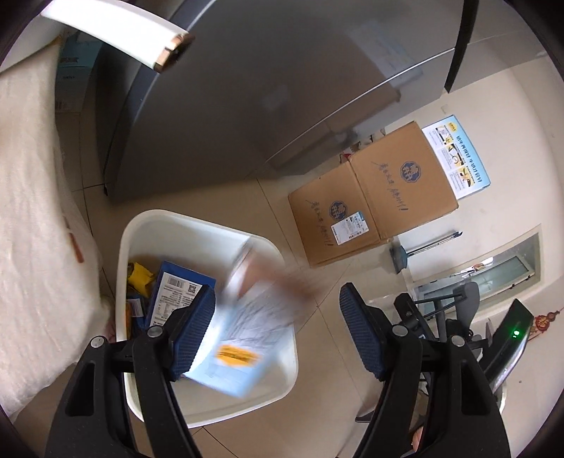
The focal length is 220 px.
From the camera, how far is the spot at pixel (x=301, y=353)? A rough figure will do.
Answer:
Approximately 65 centimetres.
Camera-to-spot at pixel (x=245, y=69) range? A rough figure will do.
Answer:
Approximately 21 centimetres.
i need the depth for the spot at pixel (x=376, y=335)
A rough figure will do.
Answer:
Approximately 7 centimetres.
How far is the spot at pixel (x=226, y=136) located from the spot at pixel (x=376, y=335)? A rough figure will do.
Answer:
Approximately 39 centimetres.
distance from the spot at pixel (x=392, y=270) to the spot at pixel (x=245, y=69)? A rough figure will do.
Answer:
Approximately 213 centimetres.
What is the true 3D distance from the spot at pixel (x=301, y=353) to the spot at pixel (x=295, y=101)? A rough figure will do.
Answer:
Approximately 72 centimetres.
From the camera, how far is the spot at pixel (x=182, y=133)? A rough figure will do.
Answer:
Approximately 29 centimetres.
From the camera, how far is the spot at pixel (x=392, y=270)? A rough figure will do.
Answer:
Approximately 190 centimetres.
